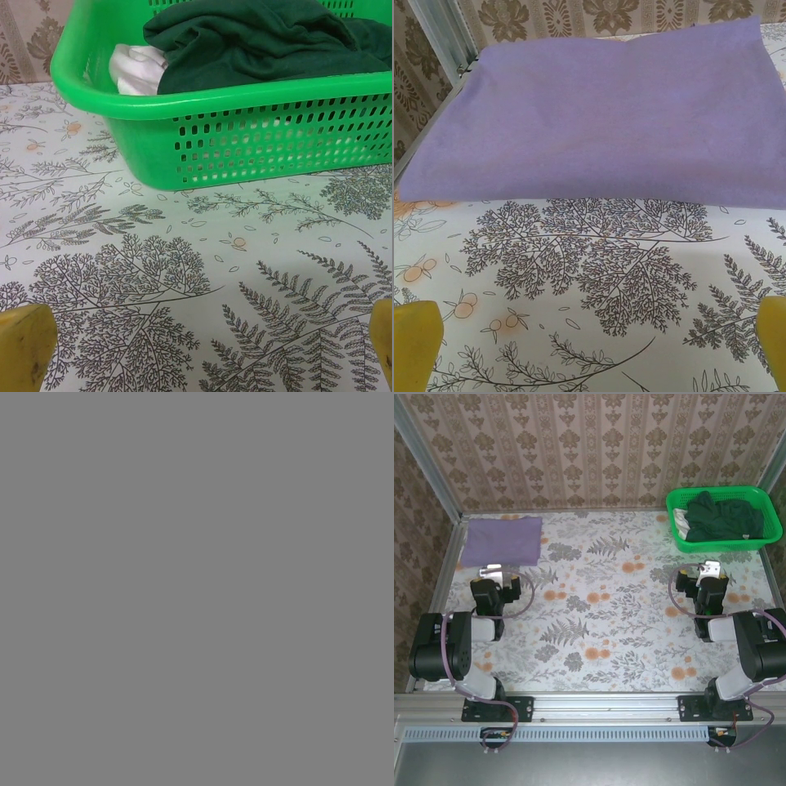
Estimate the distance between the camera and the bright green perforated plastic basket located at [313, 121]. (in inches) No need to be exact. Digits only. 8
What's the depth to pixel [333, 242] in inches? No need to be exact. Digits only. 8
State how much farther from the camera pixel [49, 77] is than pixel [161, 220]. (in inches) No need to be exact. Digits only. 8
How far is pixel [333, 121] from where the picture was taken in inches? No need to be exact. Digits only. 8
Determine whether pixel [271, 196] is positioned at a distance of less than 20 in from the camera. Yes.
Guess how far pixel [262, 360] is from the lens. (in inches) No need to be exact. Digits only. 6
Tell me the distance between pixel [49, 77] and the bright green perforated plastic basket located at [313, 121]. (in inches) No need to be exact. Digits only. 14
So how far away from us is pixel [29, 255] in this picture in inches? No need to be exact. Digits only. 8
